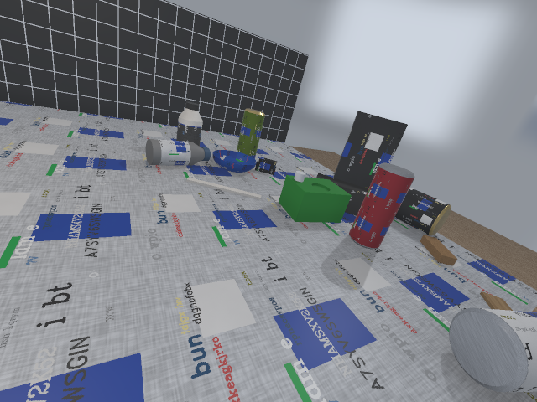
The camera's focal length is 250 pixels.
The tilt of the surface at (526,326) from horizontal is 5 degrees.
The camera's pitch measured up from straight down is 66 degrees.
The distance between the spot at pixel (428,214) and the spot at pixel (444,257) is 10.4 cm.
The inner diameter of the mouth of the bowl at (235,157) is 10.3 cm.
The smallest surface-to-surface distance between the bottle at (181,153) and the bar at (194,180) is 5.5 cm.
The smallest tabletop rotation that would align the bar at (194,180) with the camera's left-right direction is 3 degrees.
